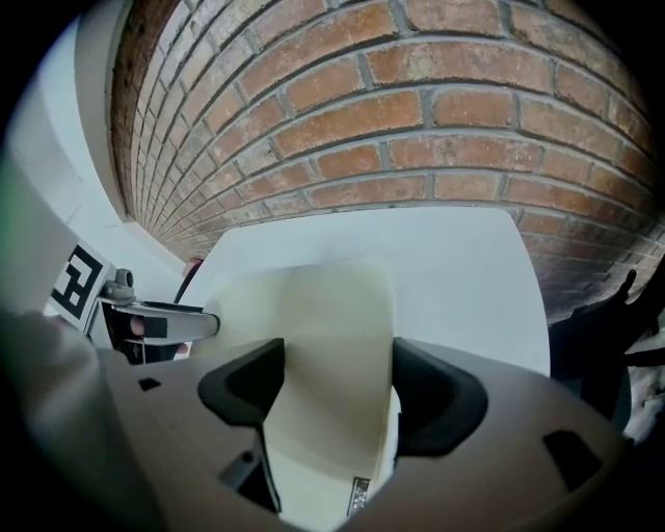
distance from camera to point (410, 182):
222 millimetres.
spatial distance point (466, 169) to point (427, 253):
140 millimetres.
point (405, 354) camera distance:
68 millimetres.
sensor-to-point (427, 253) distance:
206 millimetres.
